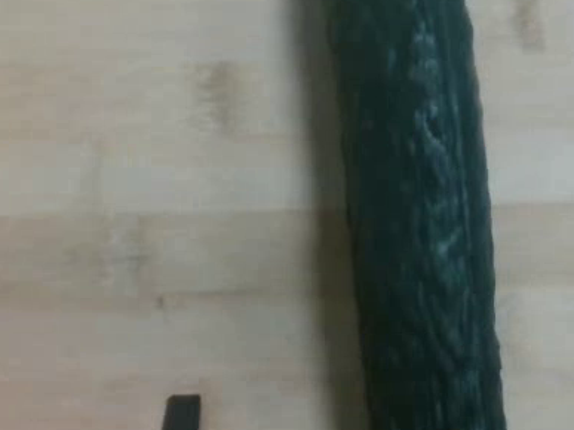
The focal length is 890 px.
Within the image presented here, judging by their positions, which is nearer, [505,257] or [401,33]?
[401,33]

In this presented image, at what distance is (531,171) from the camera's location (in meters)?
0.28

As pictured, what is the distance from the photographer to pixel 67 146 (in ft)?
0.88

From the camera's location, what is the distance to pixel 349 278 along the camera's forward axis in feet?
0.86

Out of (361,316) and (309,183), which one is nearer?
(361,316)

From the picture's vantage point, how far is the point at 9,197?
10.35 inches

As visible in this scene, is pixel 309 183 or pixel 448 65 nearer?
pixel 448 65

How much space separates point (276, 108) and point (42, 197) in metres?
0.08

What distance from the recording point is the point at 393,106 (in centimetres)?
24.0

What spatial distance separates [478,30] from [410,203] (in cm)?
8.3

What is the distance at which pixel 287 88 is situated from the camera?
0.28 m

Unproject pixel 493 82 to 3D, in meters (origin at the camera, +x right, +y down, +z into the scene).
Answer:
(0.063, -0.041, 0.283)

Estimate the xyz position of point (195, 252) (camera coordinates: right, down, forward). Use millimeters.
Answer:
(-27, 11, 262)

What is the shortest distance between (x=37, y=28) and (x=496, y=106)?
143 millimetres

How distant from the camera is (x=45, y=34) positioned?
278mm

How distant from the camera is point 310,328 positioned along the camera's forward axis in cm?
25.9

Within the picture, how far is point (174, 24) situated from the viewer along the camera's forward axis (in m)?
0.28

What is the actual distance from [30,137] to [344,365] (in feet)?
0.38

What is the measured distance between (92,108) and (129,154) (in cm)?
1.9

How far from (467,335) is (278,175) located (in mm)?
79

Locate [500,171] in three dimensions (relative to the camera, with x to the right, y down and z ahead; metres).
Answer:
(0.064, -0.013, 0.276)
